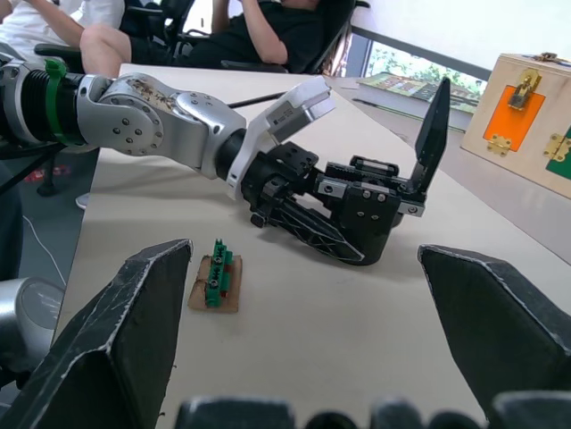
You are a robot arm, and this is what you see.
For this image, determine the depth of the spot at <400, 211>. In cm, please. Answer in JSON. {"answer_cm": 23.9}
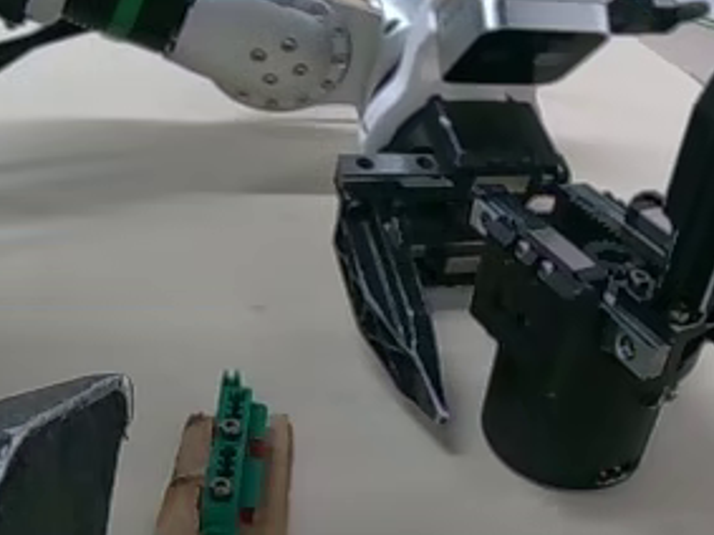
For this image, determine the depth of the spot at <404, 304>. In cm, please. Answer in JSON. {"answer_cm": 27.7}
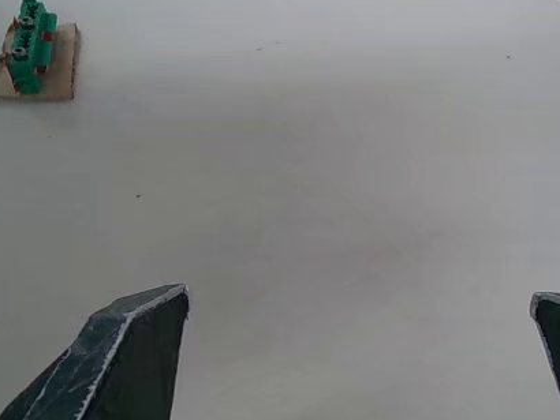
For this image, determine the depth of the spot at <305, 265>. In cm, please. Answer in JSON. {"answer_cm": 16.8}
